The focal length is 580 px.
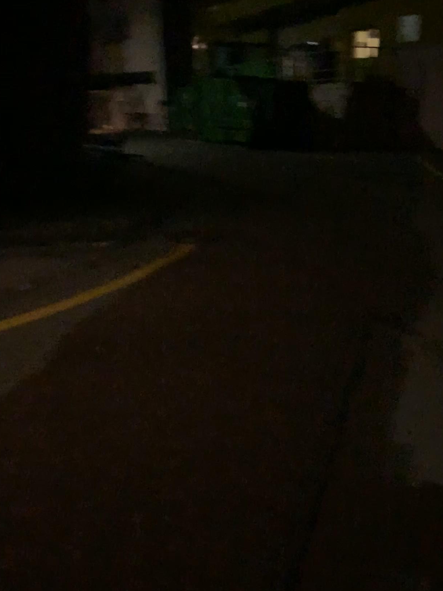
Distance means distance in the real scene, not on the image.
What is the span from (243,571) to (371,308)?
109 inches

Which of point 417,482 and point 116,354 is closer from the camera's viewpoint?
point 417,482

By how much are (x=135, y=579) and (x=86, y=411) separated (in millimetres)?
1142

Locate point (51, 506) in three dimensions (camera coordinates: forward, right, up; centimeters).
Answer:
(226, -65, -81)

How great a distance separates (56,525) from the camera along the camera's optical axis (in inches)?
85.0

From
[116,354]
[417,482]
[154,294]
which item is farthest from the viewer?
[154,294]

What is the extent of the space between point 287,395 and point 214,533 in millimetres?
1109

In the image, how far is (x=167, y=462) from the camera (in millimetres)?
2542

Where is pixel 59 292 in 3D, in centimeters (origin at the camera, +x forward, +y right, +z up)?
(467, -130, 3)

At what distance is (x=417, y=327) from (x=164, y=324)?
1.77 meters

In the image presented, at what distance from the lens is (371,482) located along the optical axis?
7.99 feet

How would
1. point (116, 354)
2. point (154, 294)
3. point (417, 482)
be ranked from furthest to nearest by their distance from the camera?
point (154, 294), point (116, 354), point (417, 482)

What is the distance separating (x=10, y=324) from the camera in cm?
400

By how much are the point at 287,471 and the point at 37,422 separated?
4.00 feet

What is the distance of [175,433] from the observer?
9.08ft

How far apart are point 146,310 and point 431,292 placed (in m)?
2.31

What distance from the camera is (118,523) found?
2.18m

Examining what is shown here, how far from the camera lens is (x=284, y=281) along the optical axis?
196 inches

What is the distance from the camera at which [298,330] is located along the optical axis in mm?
3983

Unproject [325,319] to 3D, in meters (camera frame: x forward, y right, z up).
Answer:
(4.17, 0.75, -0.17)

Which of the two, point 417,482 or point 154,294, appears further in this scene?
point 154,294

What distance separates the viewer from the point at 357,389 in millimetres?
3195
